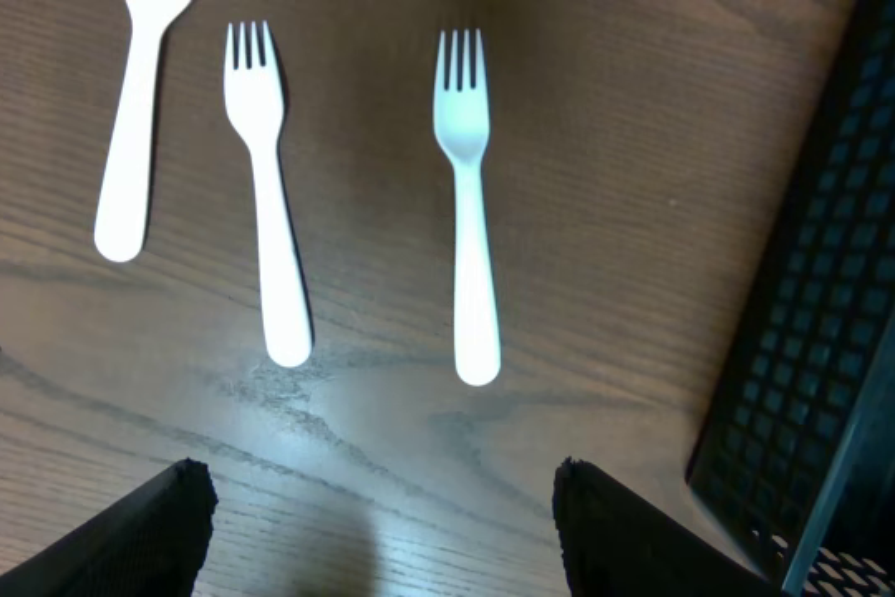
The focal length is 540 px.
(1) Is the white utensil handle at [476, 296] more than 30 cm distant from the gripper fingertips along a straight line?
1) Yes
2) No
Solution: 2) No
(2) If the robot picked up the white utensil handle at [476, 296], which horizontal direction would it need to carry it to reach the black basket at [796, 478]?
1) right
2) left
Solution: 1) right
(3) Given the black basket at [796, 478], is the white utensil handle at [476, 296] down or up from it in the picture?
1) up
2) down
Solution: 1) up
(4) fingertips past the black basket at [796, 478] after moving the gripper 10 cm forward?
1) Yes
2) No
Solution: 1) Yes
